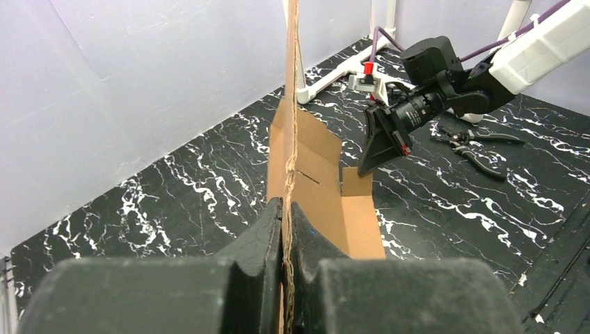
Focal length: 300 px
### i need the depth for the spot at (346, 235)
Close to 518 mm.

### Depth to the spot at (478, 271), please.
Maybe 33 mm.

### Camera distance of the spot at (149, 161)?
The camera is 748 mm from the spot at (149, 161).

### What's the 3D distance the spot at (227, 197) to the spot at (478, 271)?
About 629 mm.

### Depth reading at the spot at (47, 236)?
Roughly 649 mm.

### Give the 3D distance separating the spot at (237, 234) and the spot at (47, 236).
They're about 435 mm apart.

